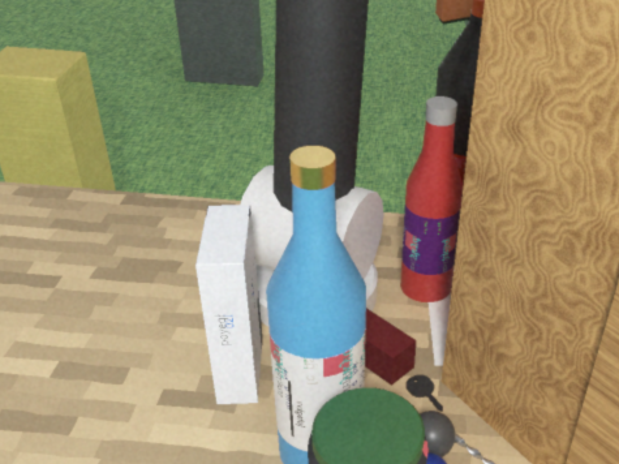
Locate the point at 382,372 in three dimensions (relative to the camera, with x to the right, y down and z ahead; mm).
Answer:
(73, 140, 734)

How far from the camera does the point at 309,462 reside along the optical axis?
1.701 ft

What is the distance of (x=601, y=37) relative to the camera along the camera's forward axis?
1.439ft

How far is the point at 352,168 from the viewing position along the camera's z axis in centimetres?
74.0

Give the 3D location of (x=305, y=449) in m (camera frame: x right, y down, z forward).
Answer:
(-0.003, 0.182, 0.621)

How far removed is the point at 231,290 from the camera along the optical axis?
639 millimetres

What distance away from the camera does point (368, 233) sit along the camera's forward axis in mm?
778

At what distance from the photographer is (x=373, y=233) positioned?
0.792 meters

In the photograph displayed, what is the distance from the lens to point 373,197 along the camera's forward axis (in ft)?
2.502

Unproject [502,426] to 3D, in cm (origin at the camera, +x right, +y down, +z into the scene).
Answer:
(17.8, 18.0, 66.6)

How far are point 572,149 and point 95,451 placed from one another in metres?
0.486

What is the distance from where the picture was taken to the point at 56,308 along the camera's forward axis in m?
0.846

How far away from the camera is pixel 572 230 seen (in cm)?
51.0
